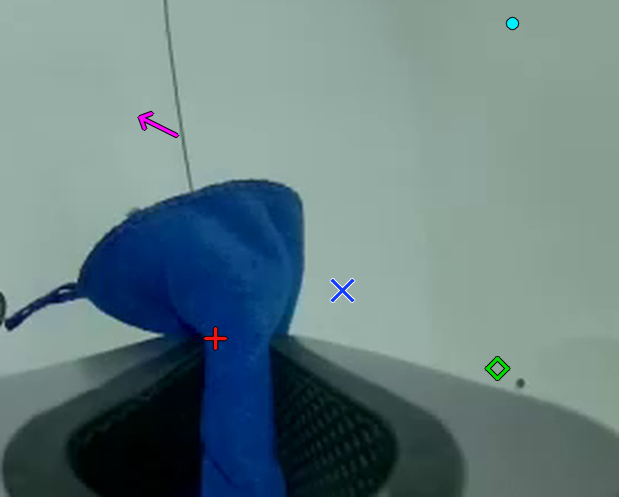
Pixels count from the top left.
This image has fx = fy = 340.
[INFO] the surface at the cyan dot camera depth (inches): 28.2
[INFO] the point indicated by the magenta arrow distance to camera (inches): 23.5
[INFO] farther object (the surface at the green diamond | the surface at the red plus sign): surface at the green diamond
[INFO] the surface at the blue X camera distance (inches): 36.3
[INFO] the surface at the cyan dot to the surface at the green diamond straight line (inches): 33.7
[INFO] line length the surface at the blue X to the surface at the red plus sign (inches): 32.7
